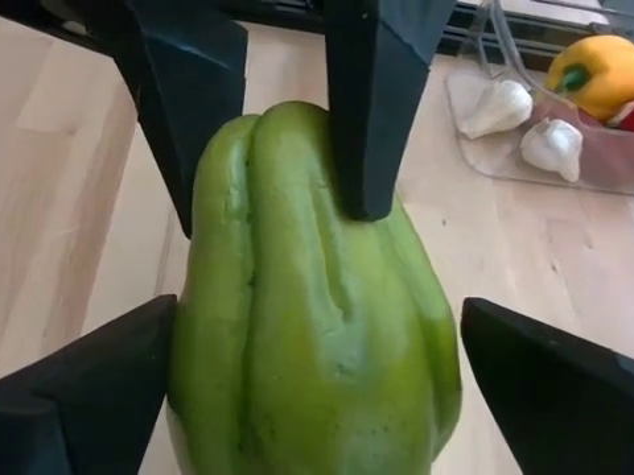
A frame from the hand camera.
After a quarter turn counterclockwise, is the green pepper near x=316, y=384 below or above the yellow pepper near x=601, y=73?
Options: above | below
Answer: below
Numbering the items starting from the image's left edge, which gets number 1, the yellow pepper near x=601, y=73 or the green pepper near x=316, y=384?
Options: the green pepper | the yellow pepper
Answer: the green pepper
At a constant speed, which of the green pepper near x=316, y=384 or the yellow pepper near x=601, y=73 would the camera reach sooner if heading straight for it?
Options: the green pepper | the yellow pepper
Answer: the green pepper
